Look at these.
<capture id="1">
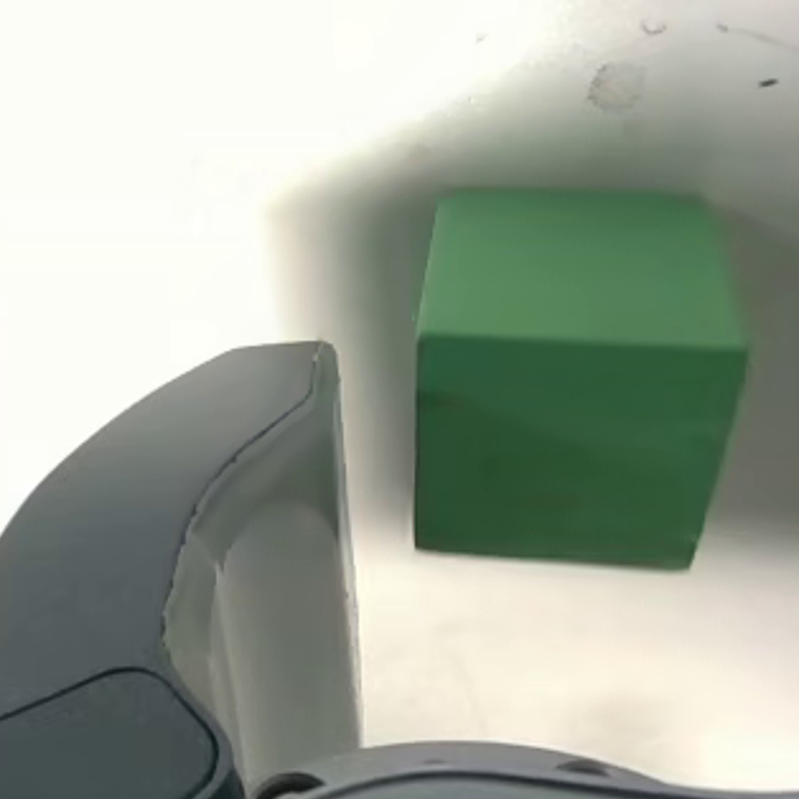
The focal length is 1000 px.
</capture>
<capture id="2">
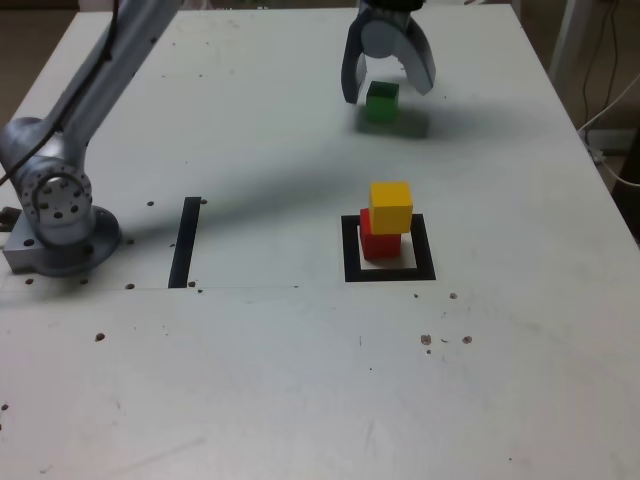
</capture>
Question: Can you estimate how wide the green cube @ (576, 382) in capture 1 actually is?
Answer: 3.9 cm

